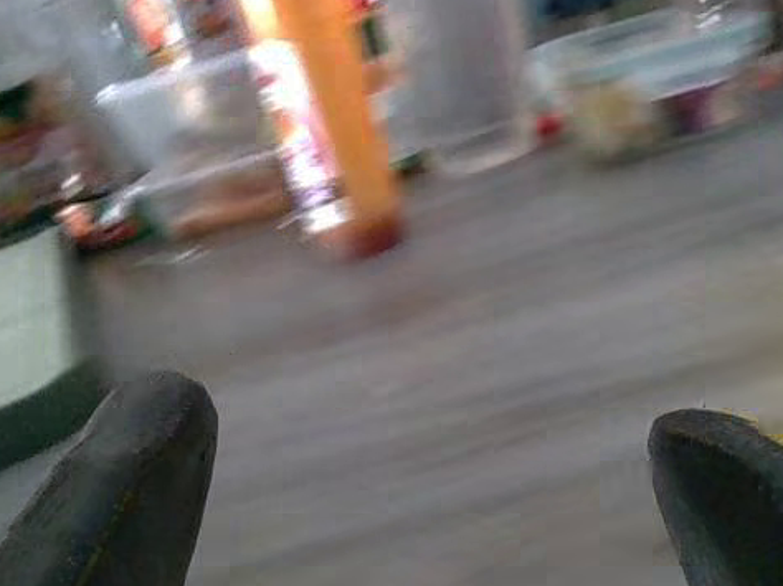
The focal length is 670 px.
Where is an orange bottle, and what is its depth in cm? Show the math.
Position in the image: (306, 43)
Endpoints: (277, 128), (367, 103)
Size in pixels = sqrt((367 - 277)**2 + (128 - 103)**2) = 93 px
True size ~ 4.8 cm
Distance from the camera = focal length * true size / size in pixels = 670 * 4.8 / 93 = 34.6 cm
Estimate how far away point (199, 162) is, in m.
0.495
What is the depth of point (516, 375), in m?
0.232
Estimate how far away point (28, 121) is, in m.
0.585
